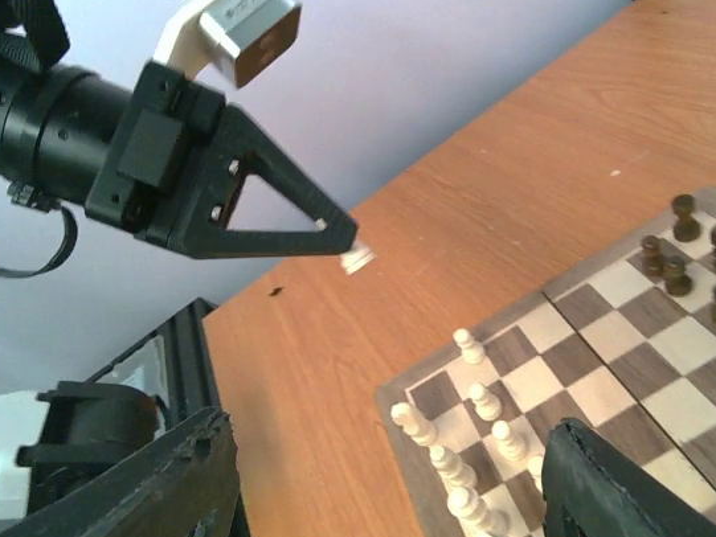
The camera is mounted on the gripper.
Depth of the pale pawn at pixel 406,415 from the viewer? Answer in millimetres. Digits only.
315
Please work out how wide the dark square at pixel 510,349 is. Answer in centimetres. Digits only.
2.9
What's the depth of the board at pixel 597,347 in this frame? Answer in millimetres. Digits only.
322
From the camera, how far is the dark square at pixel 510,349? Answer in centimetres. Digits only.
35.2
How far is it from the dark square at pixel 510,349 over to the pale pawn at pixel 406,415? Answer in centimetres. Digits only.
8.7
